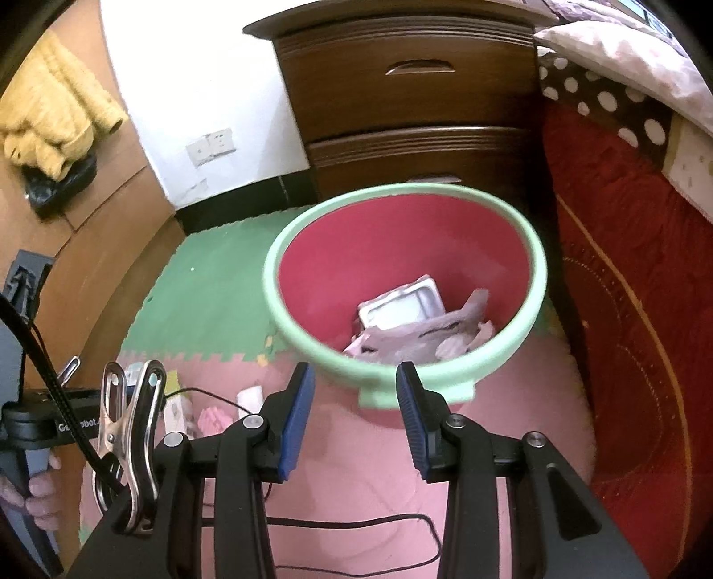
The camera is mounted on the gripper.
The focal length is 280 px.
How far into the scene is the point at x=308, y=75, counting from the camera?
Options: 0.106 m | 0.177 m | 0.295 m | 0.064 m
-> 0.295 m
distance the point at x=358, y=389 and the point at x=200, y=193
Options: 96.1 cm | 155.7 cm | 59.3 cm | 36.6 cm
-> 96.1 cm
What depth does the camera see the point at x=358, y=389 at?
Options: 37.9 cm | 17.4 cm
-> 17.4 cm
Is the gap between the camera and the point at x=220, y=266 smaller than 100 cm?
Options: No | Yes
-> Yes
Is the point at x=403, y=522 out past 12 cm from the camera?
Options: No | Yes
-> Yes
